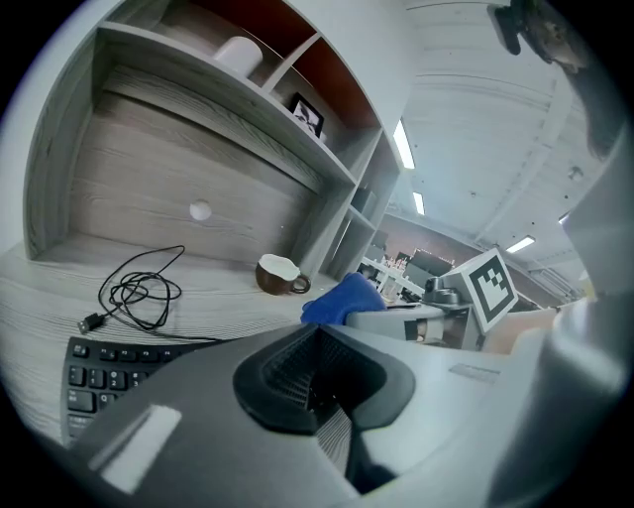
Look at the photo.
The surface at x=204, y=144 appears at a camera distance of 228 millimeters.
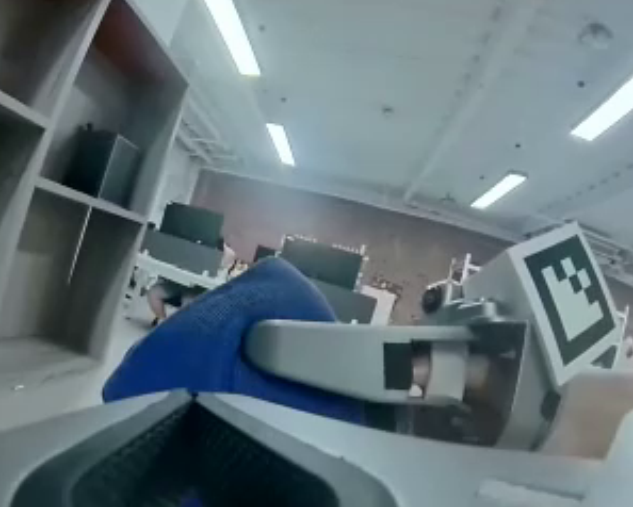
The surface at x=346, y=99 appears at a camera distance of 3346 millimeters.
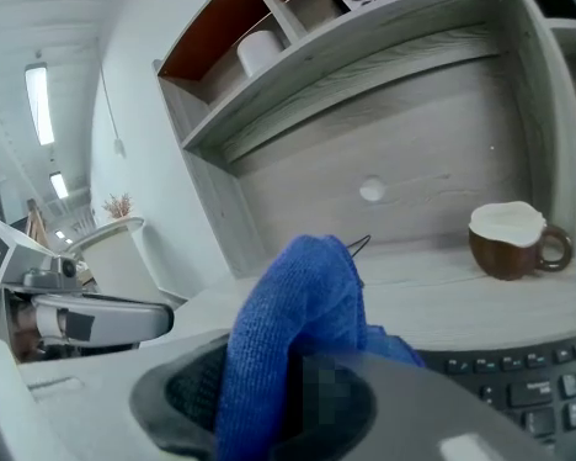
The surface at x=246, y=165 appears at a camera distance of 454 millimeters.
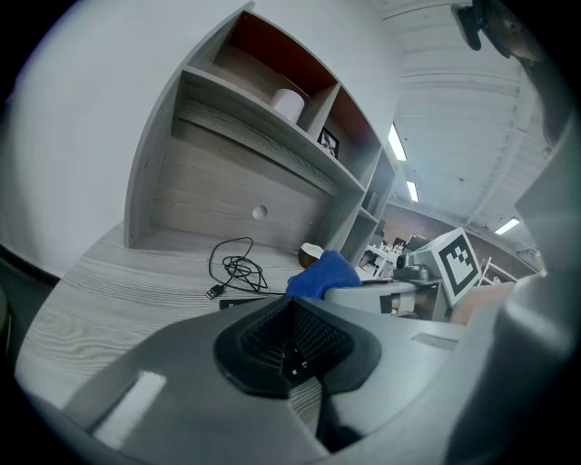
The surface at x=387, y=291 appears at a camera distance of 116 millimeters.
